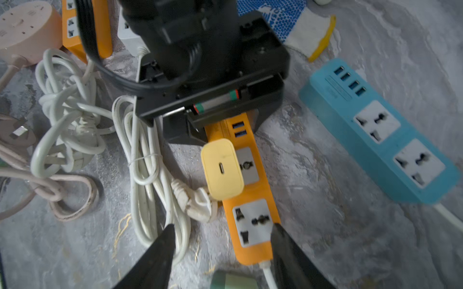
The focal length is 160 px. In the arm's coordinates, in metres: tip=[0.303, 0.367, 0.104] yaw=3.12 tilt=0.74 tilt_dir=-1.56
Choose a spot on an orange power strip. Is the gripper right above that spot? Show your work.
Orange power strip: at (260, 191)
Spot straight below the gripper: (228, 218)
Error right in the picture ≈ 0.032 m
Error up in the picture ≈ 0.023 m
Picture right, in the arm's axes = (cos(yaw), sin(yaw)) = (cos(3.12), sin(3.12)) = (-1.000, 0.022)
Picture up, in the arm's axes = (-sin(yaw), cos(yaw)) = (-0.022, -1.000)
Move = error right * picture right + error up * picture up = 0.032 * (-1.000, 0.022) + 0.023 * (-0.022, -1.000) = (-0.033, -0.022) m
Goal = tip + move = (0.303, 0.367) + (-0.033, -0.022) = (0.270, 0.345) m
Distance to move = sqrt((-0.033)^2 + (-0.022)^2) = 0.040 m
Lined up (within 0.02 m)? 0.040 >= 0.02, so no
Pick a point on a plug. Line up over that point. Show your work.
Plug: at (221, 168)
Spot straight below the gripper: (228, 218)
Error right in the picture ≈ -0.004 m
Error up in the picture ≈ 0.038 m
Picture right, in the arm's axes = (cos(yaw), sin(yaw)) = (cos(3.12), sin(3.12)) = (-1.000, 0.022)
Picture up, in the arm's axes = (-sin(yaw), cos(yaw)) = (-0.022, -1.000)
Move = error right * picture right + error up * picture up = -0.004 * (-1.000, 0.022) + 0.038 * (-0.022, -1.000) = (0.003, -0.038) m
Goal = tip + move = (0.303, 0.367) + (0.003, -0.038) = (0.306, 0.329) m
Distance to move = sqrt(0.003^2 + (-0.038)^2) = 0.038 m
Lined up before the move (within 0.02 m)? 0.038 >= 0.02, so no
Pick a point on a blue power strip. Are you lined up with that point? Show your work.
Blue power strip: at (376, 140)
Spot straight below the gripper: (228, 218)
Error right in the picture ≈ 0.151 m
Error up in the picture ≈ 0.070 m
Picture right, in the arm's axes = (cos(yaw), sin(yaw)) = (cos(3.12), sin(3.12)) = (-1.000, 0.022)
Picture up, in the arm's axes = (-sin(yaw), cos(yaw)) = (-0.022, -1.000)
Move = error right * picture right + error up * picture up = 0.151 * (-1.000, 0.022) + 0.070 * (-0.022, -1.000) = (-0.153, -0.067) m
Goal = tip + move = (0.303, 0.367) + (-0.153, -0.067) = (0.150, 0.300) m
Distance to move = sqrt((-0.153)^2 + (-0.067)^2) = 0.167 m
Lined up (within 0.02 m)? 0.167 >= 0.02, so no
